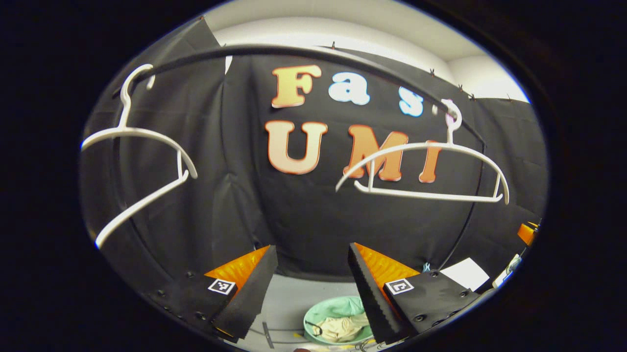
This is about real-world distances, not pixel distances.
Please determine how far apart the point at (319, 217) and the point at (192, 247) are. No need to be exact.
About 805 millimeters, straight-line.
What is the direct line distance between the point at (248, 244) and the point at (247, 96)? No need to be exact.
~1193 millimeters
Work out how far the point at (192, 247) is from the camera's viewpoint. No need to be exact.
The depth is 535 millimeters.
